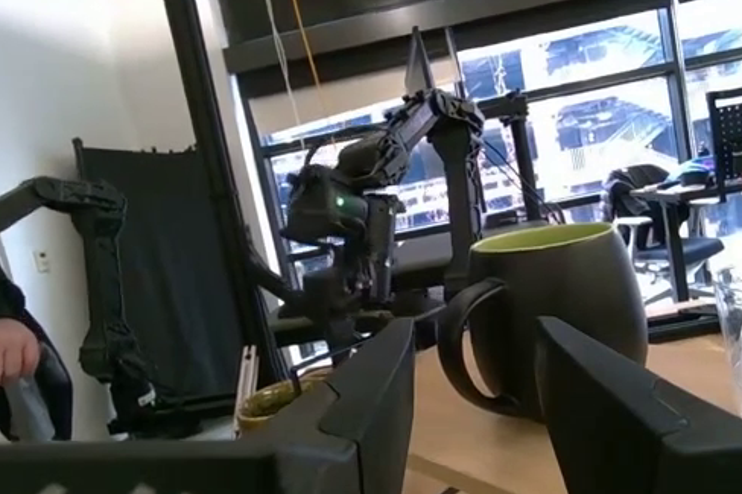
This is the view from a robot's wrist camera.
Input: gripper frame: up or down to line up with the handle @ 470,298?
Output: down
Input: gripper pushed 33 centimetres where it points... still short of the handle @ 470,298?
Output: nope
